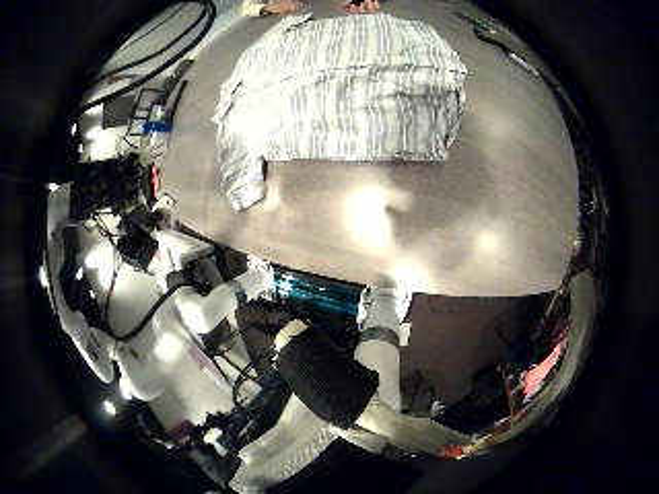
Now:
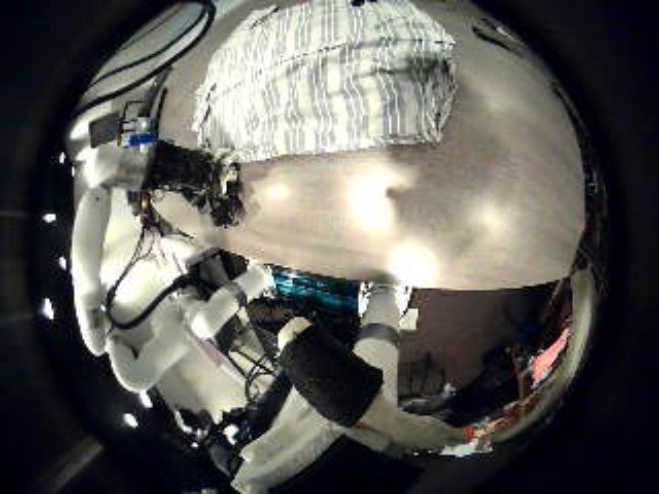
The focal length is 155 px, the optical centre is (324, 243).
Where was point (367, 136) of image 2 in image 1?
[384, 151]
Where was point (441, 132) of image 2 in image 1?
[447, 152]
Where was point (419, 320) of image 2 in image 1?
[410, 336]
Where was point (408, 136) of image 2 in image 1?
[419, 154]
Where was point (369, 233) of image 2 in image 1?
[376, 238]
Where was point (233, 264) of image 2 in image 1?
[228, 267]
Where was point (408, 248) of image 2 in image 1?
[411, 254]
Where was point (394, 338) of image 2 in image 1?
[394, 340]
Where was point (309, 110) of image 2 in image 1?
[334, 120]
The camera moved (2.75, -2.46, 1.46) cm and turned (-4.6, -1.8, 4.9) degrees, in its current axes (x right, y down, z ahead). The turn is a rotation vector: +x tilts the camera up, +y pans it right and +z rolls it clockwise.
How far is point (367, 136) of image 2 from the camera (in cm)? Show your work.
Same point in image 1: (384, 151)
Lens distortion: too large to triangulate
Estimated depth ~ 21.1 cm
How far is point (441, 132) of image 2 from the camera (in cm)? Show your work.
Same point in image 1: (447, 152)
Lens distortion: too large to triangulate
Estimated depth ~ 16.8 cm
